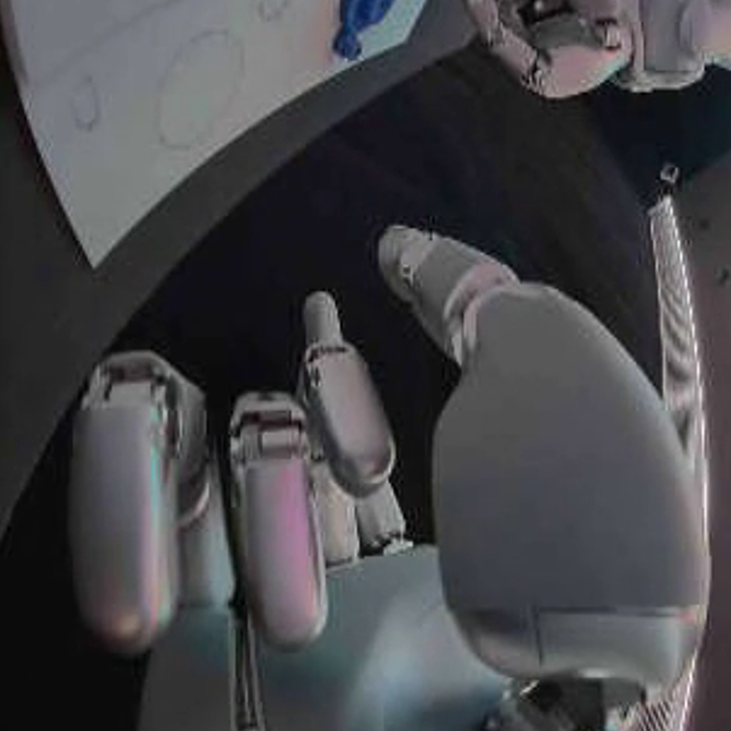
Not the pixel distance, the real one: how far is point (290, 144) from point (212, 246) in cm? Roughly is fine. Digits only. 12
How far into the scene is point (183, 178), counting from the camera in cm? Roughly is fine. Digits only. 20
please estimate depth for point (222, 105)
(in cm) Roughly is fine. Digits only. 18
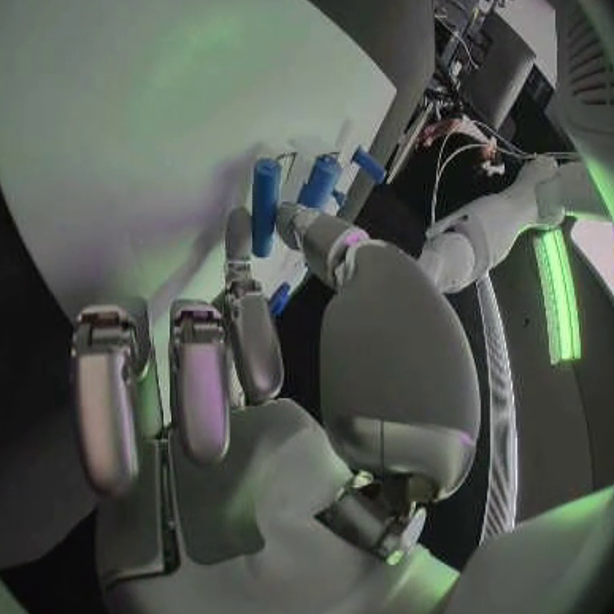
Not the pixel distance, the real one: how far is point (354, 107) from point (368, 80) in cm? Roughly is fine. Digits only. 3
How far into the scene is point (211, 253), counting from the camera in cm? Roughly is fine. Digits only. 12
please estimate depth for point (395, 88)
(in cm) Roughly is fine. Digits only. 23
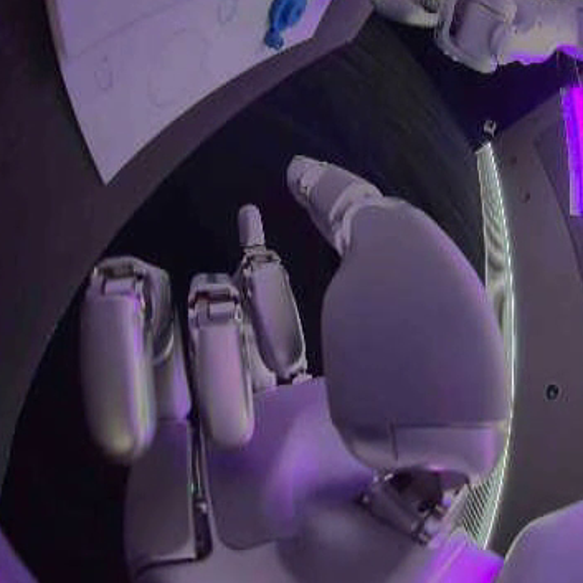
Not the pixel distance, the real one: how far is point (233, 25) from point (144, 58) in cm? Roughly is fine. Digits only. 10
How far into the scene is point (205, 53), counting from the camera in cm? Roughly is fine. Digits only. 15
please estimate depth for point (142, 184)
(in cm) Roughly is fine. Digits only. 22
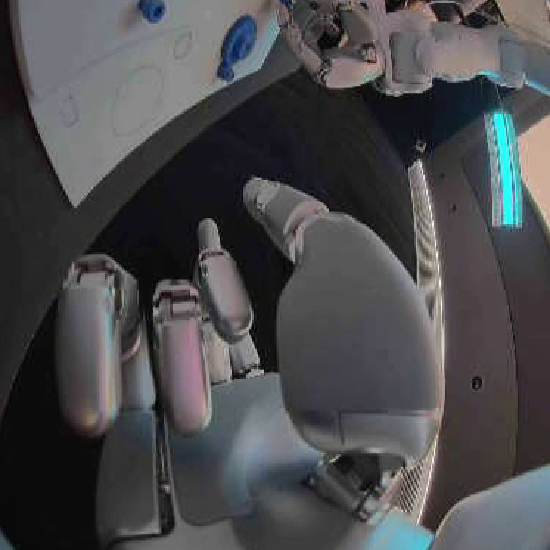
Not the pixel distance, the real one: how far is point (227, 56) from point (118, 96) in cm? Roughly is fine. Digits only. 14
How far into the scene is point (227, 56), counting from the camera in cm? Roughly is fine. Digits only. 18
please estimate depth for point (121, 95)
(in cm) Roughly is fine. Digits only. 10
